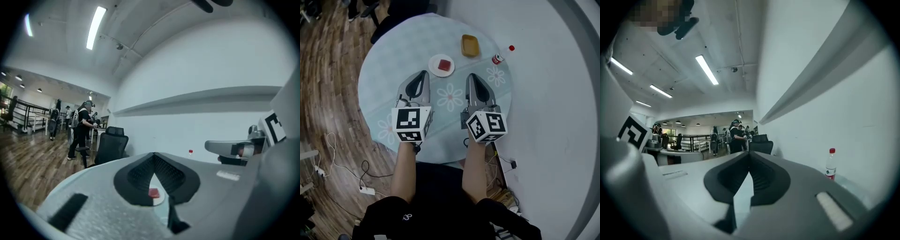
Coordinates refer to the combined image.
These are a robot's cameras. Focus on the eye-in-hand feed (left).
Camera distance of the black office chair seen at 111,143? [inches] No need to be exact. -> 44 in from the camera.
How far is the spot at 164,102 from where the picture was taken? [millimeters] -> 922 mm from the camera.
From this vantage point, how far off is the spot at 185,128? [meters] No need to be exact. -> The spot at 185,128 sits about 0.72 m away.
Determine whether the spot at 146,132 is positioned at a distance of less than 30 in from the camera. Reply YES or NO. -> NO
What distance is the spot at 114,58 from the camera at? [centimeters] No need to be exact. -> Roughly 190 cm.
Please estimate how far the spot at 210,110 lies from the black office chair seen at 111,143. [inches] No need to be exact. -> approx 58 in
